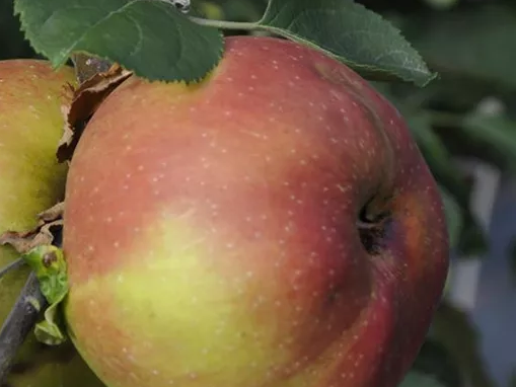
What is the depth value of the leaf with brown spot at [87, 106]? Answer in a sentence.
The distance between the camera and the leaf with brown spot at [87, 106] comes out to 30.5 cm.
How far from the apple at [252, 249] is the green leaf at [111, 22]? Answer in a sentence.
The vector from the green leaf at [111, 22] to the apple at [252, 249] has a length of 5.0 cm.
Along the viewing direction, how far away is the apple at [252, 249]? Answer in a sentence.
The camera is separated from the apple at [252, 249] by 26.8 cm.
